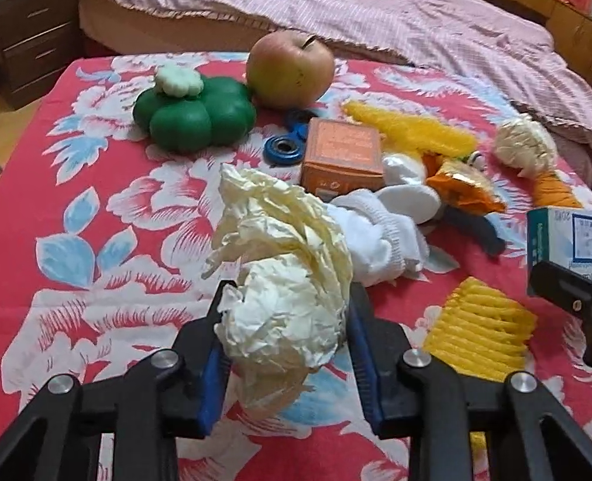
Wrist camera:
**Question:** Which would the camera see as farther away: the crumpled paper wad located at column 283, row 280 or the point at column 496, row 107?
**Answer:** The point at column 496, row 107

**Question:** Which would the camera see as farther away: the table located at column 78, row 280 or the point at column 7, row 65?
**Answer:** The point at column 7, row 65

**Question:** Which would the camera see as farther away: the point at column 150, row 49 or the point at column 280, row 130?
**Answer:** The point at column 150, row 49

**Question:** Which would the camera see as farther away: the point at column 193, row 263 or the point at column 480, row 258?
**Answer:** The point at column 480, row 258

**Question:** I'd like the distance from the camera to the point at column 217, row 372. Give it in millimetres.
**Answer:** 84 mm

**Question:** I want to know how far the table located at column 78, row 280 is from the crumpled paper wad located at column 283, row 280. Give it in millimetres.
**Answer:** 129 mm

